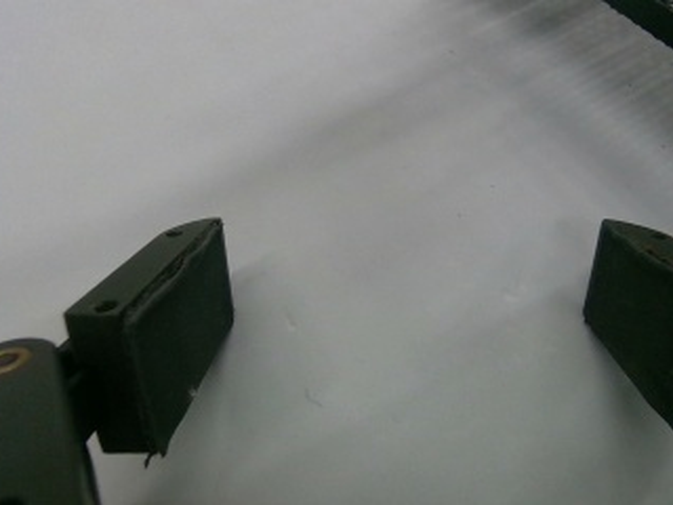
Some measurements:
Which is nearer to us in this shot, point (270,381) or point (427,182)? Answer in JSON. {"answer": "point (270,381)"}
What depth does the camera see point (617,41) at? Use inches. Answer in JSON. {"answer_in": 6.7}
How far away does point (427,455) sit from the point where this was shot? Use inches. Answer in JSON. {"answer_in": 4.6}
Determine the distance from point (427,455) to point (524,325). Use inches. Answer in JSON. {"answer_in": 1.8}
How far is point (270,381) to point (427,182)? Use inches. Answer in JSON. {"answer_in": 3.1}
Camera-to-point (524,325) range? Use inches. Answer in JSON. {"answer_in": 5.0}
